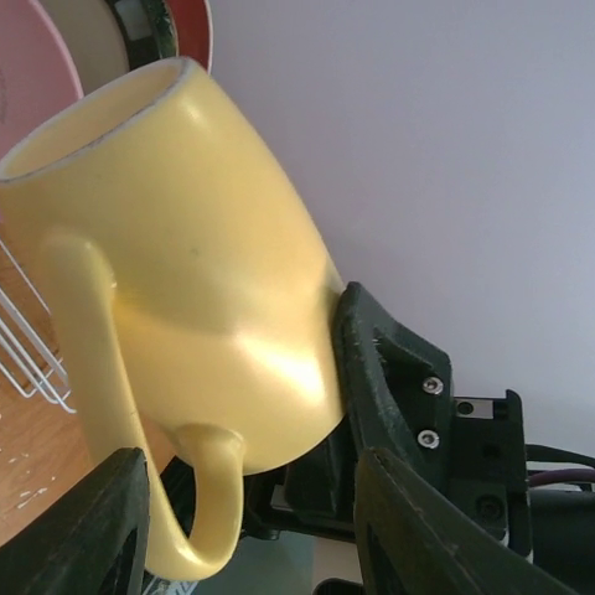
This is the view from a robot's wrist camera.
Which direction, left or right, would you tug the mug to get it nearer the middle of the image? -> right
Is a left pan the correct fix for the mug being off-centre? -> yes
